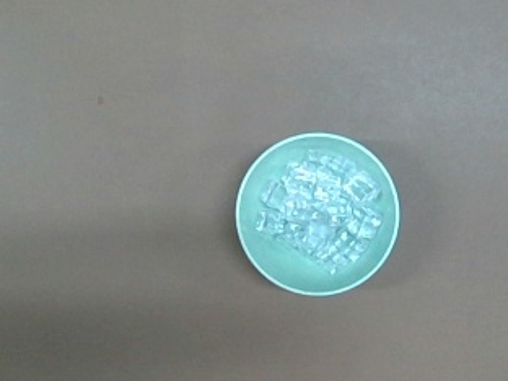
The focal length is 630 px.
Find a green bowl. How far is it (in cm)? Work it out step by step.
Pixel: (290, 271)
Opposite edges: (236, 214), (399, 214)
Apparent span = 399 - 236 = 163 px
Real span ~ 13.7 cm
Distance from the camera = focal length * real span / apparent span = 630 * 13.7 / 163 = 53.0 cm
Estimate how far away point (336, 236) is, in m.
0.550
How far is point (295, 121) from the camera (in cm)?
55.8
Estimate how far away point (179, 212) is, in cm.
57.3
